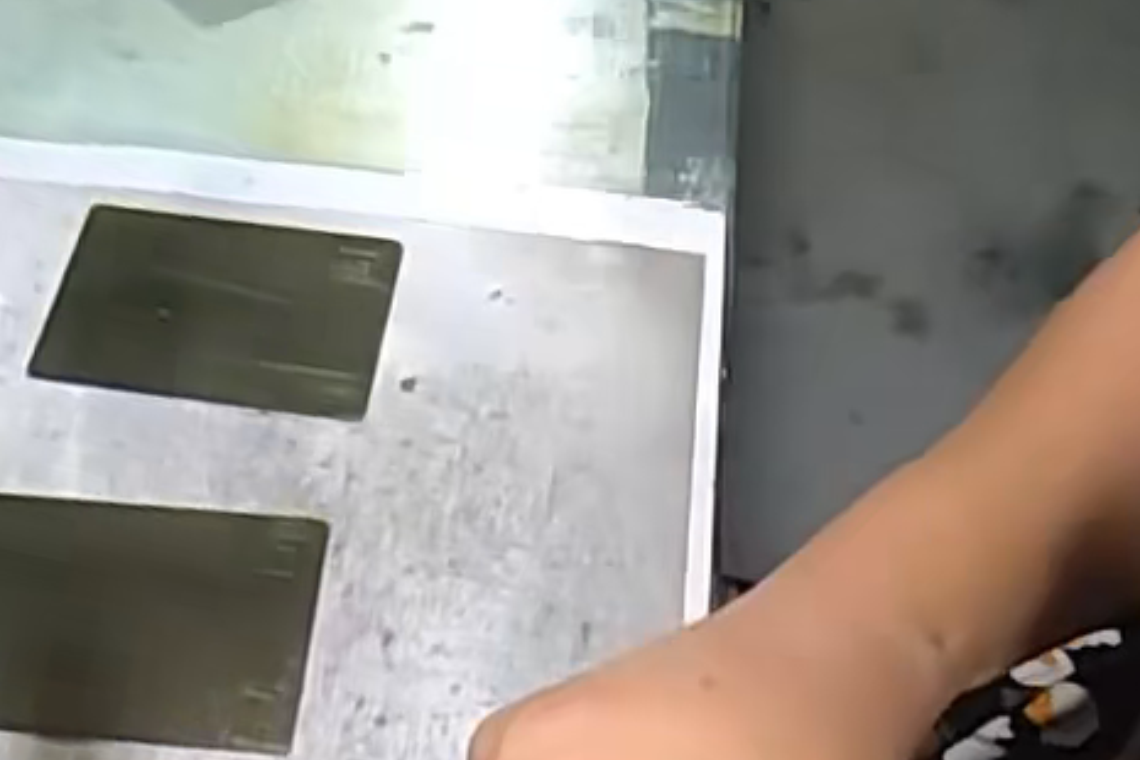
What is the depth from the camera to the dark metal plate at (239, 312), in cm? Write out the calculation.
Edges: (56, 289), (386, 334)
Real size across the view ≈ 8.4 cm
Size in pixels = √((386 − 56)² + (334 − 289)²) = 333 px
Focal length ≈ 1400 px
Depth = focal length × real size ÷ size in pixels = 1400 × 8.4 ÷ 333 = 35.3 cm
